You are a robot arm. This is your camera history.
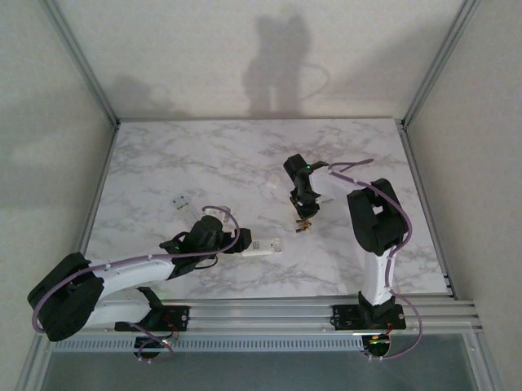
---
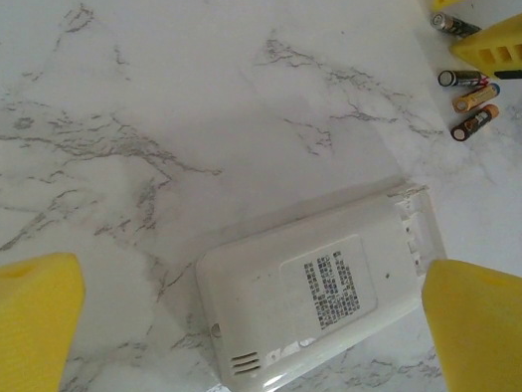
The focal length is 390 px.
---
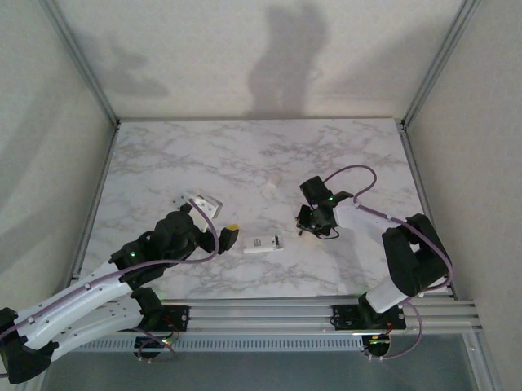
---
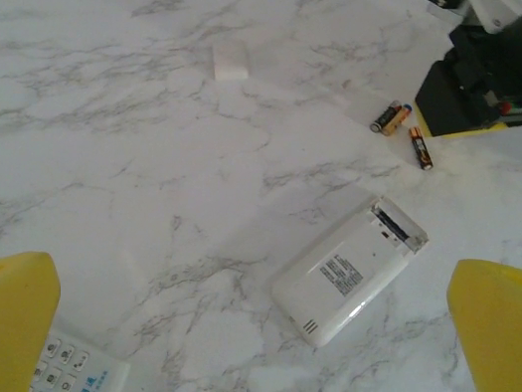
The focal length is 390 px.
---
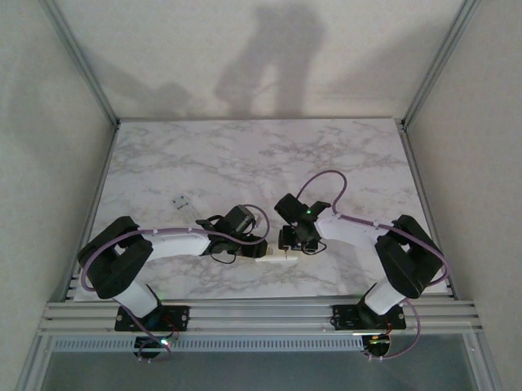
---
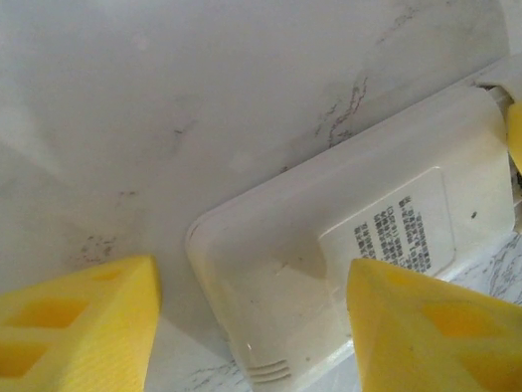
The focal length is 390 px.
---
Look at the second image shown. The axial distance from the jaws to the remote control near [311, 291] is 35 mm.
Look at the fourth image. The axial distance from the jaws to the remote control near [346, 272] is 137 mm.
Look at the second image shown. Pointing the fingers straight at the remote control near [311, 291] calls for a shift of 22 mm right and 45 mm down.
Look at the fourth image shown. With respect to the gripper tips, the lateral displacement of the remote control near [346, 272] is 67 mm right.
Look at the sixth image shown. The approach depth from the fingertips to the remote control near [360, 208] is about 6 mm.
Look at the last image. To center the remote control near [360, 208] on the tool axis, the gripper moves 25 mm right and 16 mm up.
